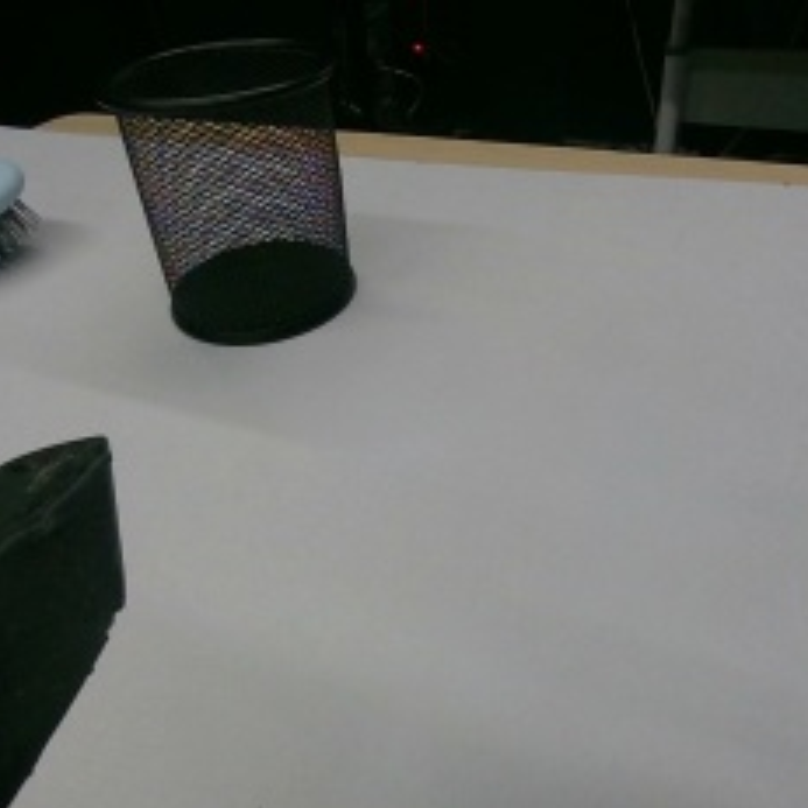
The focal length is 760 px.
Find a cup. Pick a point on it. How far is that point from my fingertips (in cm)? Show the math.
Where the fingertips would meet: pixel (460, 463), depth ≈ 11.2 cm
Cup: pixel (218, 106), depth ≈ 25.4 cm
Forward = object depth − fingertip depth = 25.4 − 11.2 = 14.2 cm
Right of the fingertips ≈ -7.0 cm
Down from the fingertips ≈ -11.1 cm
Distance = √(forward² + right² + down²) = √(14.2² + (-7.0)² + (-11.1)²) = 19.3 cm
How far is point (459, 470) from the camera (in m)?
0.244
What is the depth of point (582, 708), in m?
0.177
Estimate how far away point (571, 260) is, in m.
0.345
